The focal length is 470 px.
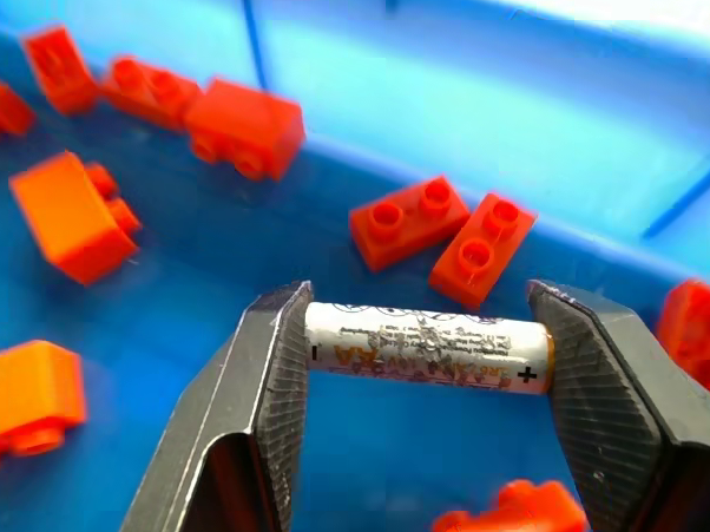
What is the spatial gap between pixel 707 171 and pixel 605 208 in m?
0.03

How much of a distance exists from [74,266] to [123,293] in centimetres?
1.4

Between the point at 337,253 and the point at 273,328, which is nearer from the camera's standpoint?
the point at 273,328

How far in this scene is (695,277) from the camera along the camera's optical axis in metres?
0.14

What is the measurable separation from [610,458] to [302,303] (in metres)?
0.06

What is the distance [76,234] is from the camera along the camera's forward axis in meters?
0.12

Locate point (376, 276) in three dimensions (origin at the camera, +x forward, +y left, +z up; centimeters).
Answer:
(13.6, -0.6, -0.3)

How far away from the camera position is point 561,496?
0.320 feet

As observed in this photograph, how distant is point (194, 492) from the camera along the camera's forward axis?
5.3 cm

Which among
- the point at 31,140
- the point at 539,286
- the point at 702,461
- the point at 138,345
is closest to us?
the point at 702,461

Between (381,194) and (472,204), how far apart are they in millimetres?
28

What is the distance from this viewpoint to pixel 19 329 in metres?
0.12

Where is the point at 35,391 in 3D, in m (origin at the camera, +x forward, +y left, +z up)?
(0.103, 0.073, -0.028)

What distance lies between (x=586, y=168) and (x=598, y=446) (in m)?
0.08

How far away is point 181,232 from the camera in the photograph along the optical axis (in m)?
0.14

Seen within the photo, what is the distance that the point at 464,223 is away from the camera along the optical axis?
138mm

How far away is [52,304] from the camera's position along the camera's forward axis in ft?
0.42

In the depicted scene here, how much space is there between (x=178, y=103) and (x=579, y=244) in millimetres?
134

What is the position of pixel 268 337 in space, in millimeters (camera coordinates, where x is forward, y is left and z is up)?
(75, 14, -12)

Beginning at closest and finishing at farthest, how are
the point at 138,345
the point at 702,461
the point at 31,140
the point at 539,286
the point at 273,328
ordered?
the point at 702,461, the point at 273,328, the point at 539,286, the point at 138,345, the point at 31,140

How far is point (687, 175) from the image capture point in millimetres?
111

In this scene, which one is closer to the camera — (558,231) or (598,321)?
(598,321)

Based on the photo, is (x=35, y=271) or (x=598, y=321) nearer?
(x=598, y=321)
